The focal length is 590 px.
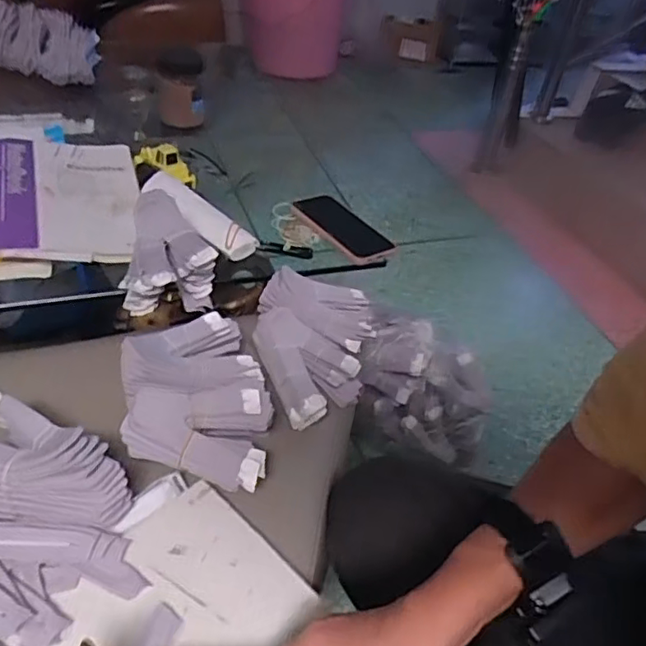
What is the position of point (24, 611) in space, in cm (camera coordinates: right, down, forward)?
(-20.8, 20.2, 42.7)

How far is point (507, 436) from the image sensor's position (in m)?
1.115

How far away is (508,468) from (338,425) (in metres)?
0.529

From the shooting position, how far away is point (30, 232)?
67.7 cm

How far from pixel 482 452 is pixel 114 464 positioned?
741 millimetres

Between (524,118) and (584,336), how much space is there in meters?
0.974

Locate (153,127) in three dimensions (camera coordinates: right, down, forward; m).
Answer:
(-0.365, -0.421, 1.288)

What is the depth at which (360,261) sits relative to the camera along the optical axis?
0.745 m

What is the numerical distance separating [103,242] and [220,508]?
359mm

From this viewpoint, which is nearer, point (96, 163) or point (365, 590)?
point (365, 590)

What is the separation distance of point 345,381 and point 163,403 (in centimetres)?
20.6

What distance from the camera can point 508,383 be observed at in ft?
3.947

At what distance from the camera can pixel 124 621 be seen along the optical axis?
44.2cm

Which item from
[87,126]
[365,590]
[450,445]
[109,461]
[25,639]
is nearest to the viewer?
[25,639]

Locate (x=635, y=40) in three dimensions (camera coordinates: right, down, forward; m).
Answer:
(1.133, -1.022, 2.089)

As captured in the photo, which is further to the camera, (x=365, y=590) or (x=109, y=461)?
(x=365, y=590)

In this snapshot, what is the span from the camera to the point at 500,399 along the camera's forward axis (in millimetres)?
1156

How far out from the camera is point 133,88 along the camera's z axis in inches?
46.48

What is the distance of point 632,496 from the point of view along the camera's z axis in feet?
1.160

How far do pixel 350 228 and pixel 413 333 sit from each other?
0.692ft

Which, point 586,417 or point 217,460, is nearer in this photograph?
point 586,417

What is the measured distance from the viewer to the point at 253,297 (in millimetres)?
868

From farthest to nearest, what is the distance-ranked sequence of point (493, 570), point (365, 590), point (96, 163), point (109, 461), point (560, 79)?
point (560, 79)
point (96, 163)
point (365, 590)
point (109, 461)
point (493, 570)
